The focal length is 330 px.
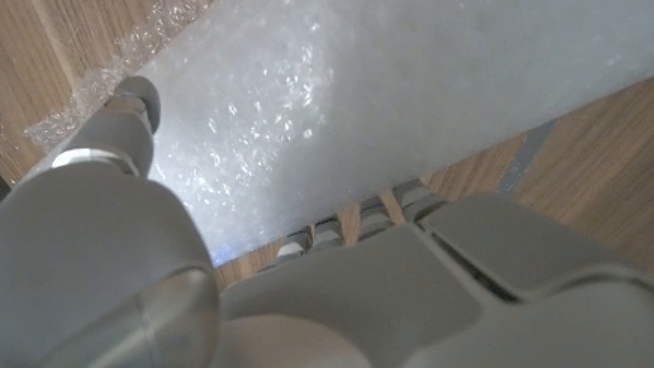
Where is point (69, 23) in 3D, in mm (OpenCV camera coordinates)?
(-166, -96, 188)

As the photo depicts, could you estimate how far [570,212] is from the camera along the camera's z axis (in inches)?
14.89

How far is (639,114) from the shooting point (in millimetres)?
297

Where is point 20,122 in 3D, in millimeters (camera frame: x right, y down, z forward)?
(-249, -46, 233)

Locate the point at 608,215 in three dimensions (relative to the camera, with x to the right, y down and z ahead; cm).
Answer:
(27.4, 2.8, 38.7)

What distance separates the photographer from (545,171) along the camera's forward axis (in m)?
0.333

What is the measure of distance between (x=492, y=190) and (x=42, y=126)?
391 millimetres

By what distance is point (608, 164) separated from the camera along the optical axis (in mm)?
333

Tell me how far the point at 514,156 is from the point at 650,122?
93 mm

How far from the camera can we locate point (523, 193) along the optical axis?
0.351 meters

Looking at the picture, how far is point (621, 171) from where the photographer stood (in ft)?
1.123

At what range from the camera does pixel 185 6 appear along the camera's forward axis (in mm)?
190

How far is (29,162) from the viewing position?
0.856ft

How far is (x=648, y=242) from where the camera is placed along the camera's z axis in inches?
16.95

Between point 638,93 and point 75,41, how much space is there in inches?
15.79
